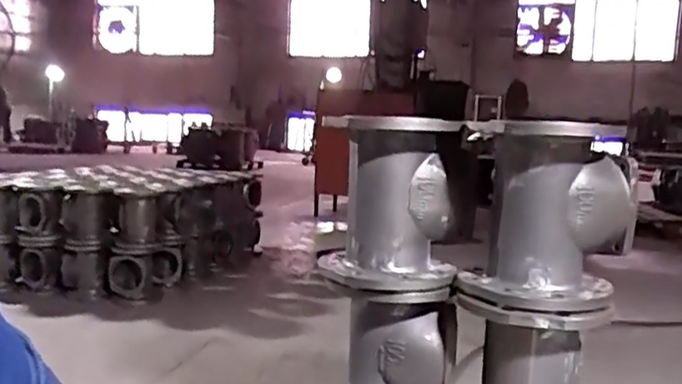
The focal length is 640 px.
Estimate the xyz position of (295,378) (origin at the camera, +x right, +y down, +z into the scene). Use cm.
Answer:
(-13.7, 56.2, 194.2)

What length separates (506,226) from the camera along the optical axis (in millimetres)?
942

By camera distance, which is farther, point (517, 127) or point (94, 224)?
point (94, 224)

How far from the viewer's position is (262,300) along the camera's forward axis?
2.57 meters

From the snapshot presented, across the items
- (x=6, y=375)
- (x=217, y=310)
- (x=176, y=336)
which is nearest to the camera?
(x=6, y=375)

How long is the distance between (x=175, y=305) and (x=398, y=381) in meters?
1.70

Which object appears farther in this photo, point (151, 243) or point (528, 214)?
point (151, 243)

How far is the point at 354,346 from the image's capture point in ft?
3.32

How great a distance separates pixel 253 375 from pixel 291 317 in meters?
0.36

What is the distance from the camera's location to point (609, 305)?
86.1cm

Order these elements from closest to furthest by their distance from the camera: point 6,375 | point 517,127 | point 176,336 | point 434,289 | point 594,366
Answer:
point 6,375
point 517,127
point 434,289
point 594,366
point 176,336

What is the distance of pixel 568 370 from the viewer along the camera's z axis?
0.91 m

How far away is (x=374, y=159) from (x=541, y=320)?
310 millimetres

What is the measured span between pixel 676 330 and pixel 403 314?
2063 millimetres

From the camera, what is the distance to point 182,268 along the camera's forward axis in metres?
2.66

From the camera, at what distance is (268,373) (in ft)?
6.59

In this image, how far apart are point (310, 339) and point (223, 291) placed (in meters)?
0.75

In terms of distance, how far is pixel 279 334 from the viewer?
2.14 meters

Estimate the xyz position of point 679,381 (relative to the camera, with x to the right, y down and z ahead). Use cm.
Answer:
(90.5, 50.4, 171.9)

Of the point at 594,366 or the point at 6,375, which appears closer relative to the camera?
the point at 6,375

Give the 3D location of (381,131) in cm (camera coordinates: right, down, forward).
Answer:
(5.5, -8.2, 87.2)

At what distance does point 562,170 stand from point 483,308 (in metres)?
0.22

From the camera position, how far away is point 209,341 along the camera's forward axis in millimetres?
2143
